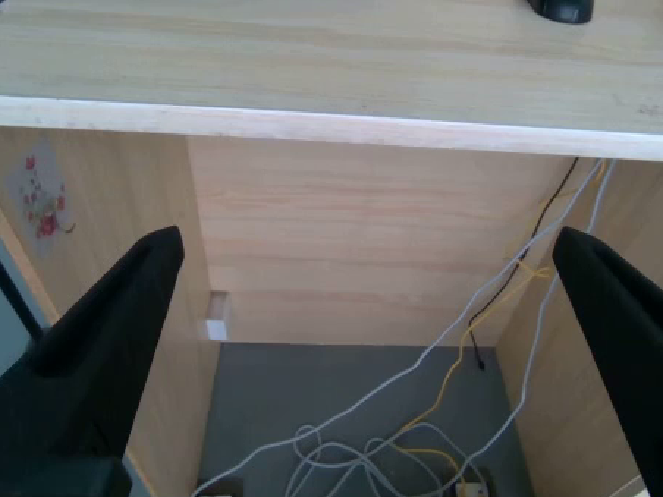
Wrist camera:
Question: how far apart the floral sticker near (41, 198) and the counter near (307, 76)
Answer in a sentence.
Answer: Measured point to point, the floral sticker near (41, 198) and the counter near (307, 76) are 257 millimeters apart.

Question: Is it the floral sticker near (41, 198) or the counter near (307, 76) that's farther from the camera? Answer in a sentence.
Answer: Seen from the camera, of the floral sticker near (41, 198) and the counter near (307, 76) the further one is the floral sticker.

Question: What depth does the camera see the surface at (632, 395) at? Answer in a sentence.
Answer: From where the picture was taken, the surface at (632, 395) is about 100 millimeters away.

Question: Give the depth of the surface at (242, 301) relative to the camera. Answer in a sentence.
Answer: The distance from the camera to the surface at (242, 301) is 1178 millimeters.

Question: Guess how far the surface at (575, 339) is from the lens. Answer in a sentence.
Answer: Measured from the camera, the surface at (575, 339) is 964 millimeters away.

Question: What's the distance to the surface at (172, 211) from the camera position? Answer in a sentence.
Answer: In this image, the depth of the surface at (172, 211) is roughly 797 millimeters.

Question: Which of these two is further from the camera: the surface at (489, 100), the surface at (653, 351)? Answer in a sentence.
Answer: Seen from the camera, of the surface at (489, 100) and the surface at (653, 351) the further one is the surface at (489, 100).

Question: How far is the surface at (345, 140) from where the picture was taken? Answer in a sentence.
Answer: From where the picture was taken, the surface at (345, 140) is about 305 millimeters away.

